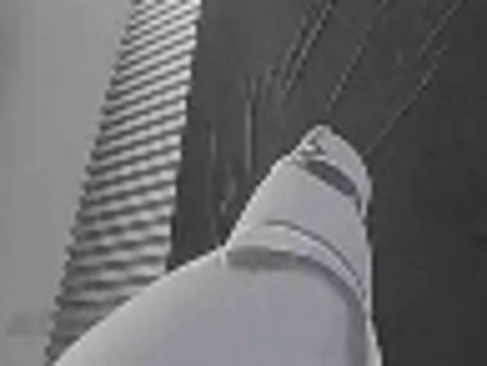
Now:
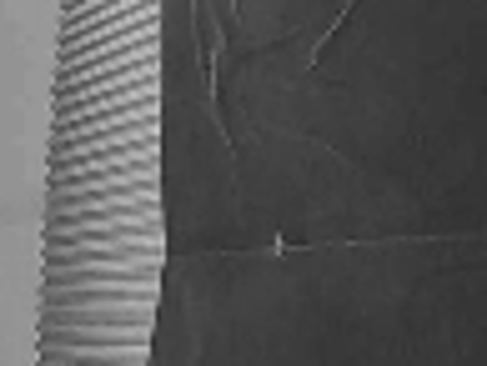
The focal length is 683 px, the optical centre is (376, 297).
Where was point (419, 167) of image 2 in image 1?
[403, 336]
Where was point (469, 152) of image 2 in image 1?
[453, 325]
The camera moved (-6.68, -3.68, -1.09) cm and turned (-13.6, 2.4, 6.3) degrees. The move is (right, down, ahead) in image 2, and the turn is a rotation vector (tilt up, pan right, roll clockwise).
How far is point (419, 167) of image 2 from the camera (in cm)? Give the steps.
Same point in image 1: (403, 336)
Lens distortion: too large to triangulate
Estimated depth ≈ 90.6 cm
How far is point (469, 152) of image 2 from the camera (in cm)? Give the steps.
Same point in image 1: (453, 325)
Lens distortion: too large to triangulate
Estimated depth ≈ 86.8 cm
